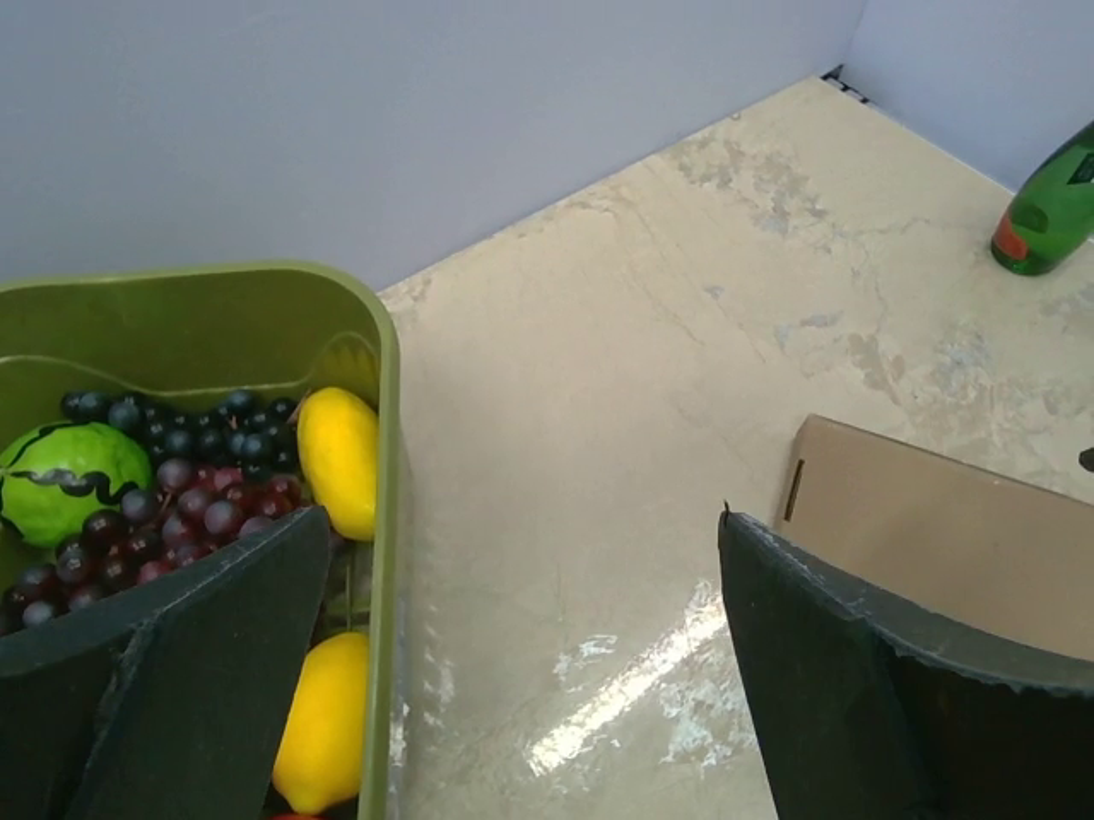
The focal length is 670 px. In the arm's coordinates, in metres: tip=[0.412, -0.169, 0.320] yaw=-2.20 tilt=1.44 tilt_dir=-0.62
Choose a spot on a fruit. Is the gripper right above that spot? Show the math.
Fruit: at (339, 426)
Where the gripper would land: (555, 741)
Error right in the picture ≈ -0.133 m
Error up in the picture ≈ 0.167 m
Picture right, in the arm's axes = (cos(yaw), sin(yaw)) = (cos(-2.20), sin(-2.20)) = (-0.589, -0.808)
Picture up, in the arm's axes = (-sin(yaw), cos(yaw)) = (0.808, -0.589)
Move = error right × picture right + error up × picture up = -0.133 × (-0.589, -0.808) + 0.167 × (0.808, -0.589) = (0.213, 0.009) m
Target = tip + move = (0.412, -0.169) + (0.213, 0.009) = (0.625, -0.160) m
Distance to move = √(0.213² + 0.009²) = 0.213 m
Lined up (within 0.02 m)? 0.213 ≥ 0.02, so no
